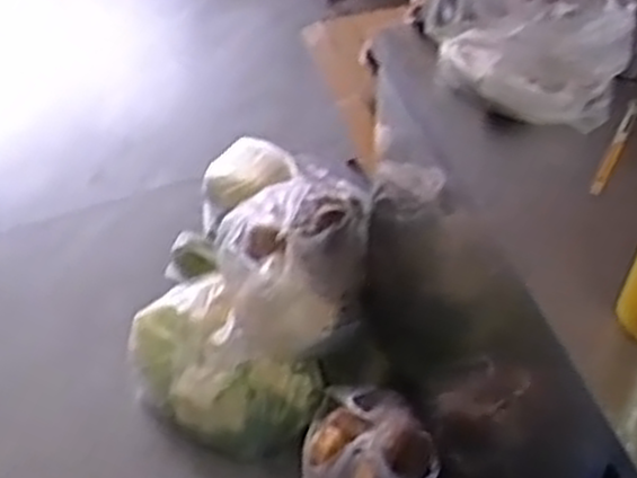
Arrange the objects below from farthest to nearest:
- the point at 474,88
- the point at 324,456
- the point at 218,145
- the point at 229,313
the point at 218,145, the point at 229,313, the point at 324,456, the point at 474,88

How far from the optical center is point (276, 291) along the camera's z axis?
1.643m

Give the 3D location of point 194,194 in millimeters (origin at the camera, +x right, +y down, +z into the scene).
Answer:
(-292, -105, 2126)

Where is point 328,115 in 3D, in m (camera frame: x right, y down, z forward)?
(0.025, -0.307, 2.219)

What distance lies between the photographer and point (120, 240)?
209.7 cm

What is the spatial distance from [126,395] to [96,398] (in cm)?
6.6

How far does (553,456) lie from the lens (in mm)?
1528

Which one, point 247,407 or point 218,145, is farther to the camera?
point 218,145

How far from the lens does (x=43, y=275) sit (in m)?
2.062

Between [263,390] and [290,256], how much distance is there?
259 millimetres

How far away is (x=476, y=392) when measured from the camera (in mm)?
1530

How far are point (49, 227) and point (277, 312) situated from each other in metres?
0.708

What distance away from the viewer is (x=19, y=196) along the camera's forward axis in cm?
216.1

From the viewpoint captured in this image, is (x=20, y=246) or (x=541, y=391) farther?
(x=20, y=246)

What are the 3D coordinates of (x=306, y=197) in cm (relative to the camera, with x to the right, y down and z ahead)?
(-2.4, -7.9, 172.6)

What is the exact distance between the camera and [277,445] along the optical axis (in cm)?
170.4

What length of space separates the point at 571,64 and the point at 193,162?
1.302 meters

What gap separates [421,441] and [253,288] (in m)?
0.407

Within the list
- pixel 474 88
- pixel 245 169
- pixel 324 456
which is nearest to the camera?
pixel 474 88

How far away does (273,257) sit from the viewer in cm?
164.5

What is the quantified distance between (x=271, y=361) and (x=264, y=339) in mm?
43

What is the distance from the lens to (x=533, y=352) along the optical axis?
4.899 ft

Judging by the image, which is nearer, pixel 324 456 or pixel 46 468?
pixel 324 456
